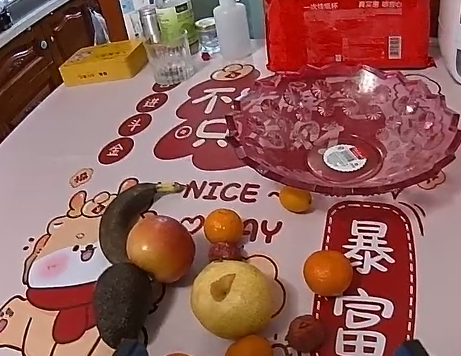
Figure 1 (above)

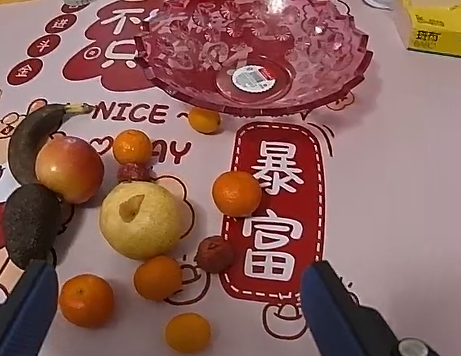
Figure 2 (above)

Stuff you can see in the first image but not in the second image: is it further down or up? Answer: up
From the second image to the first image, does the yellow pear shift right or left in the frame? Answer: right
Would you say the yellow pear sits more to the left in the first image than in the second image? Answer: no
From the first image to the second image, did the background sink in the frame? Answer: no
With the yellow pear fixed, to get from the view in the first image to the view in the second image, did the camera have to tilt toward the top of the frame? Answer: no
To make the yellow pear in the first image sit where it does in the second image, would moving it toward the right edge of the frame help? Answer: no
